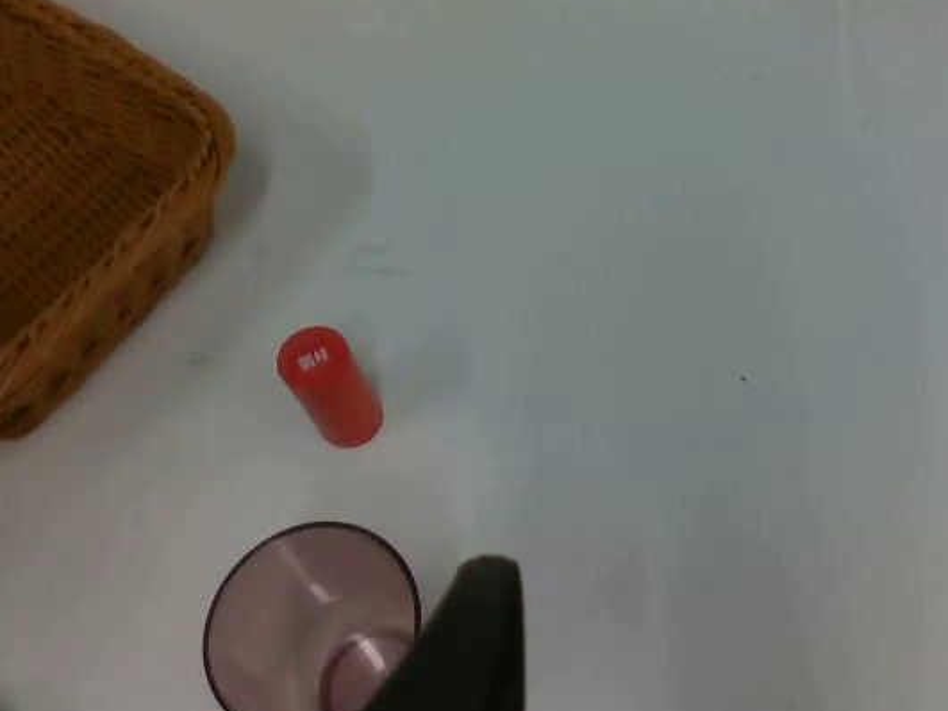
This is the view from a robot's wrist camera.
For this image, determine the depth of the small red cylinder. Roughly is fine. ~436 mm
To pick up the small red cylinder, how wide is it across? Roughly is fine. ~28 mm
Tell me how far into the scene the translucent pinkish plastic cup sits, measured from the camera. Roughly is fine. ~420 mm
